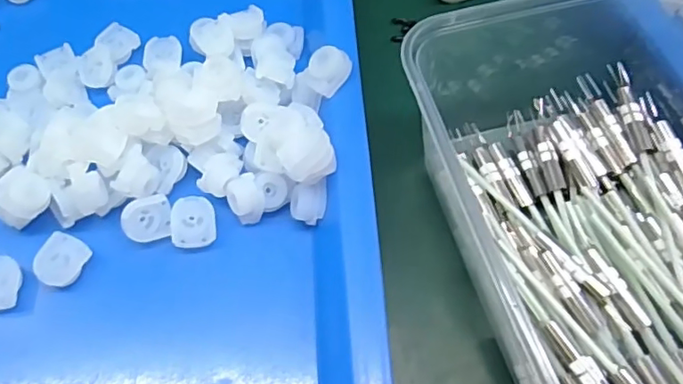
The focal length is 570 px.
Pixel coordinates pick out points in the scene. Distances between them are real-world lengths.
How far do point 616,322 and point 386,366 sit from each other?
80mm

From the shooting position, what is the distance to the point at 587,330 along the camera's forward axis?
0.645 feet

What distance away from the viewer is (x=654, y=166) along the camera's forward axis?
0.722 ft

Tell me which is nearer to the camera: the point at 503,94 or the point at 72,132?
the point at 72,132

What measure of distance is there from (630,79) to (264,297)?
6.50 inches

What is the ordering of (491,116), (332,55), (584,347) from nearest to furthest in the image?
(584,347), (332,55), (491,116)

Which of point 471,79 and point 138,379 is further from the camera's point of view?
point 471,79

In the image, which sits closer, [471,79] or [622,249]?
[622,249]

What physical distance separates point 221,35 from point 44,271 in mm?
121

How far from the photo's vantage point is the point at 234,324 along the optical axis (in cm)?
20.8

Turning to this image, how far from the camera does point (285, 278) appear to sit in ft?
0.710

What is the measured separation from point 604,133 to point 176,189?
0.170m

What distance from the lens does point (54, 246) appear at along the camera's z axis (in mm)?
206

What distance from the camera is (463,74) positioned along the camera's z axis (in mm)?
265

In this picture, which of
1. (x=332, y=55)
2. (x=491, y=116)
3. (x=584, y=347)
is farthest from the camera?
(x=491, y=116)

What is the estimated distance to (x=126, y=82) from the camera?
0.795ft

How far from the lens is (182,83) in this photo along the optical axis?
22.4 centimetres

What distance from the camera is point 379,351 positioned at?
0.591ft

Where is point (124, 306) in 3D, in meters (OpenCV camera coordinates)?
(-0.081, 0.042, 0.208)

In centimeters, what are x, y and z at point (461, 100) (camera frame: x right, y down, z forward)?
(5.2, -4.1, 25.7)

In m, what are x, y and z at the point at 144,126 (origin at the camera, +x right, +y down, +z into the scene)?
(-0.077, -0.025, 0.215)

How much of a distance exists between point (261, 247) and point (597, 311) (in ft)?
0.386

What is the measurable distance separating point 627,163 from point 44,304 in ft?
0.736
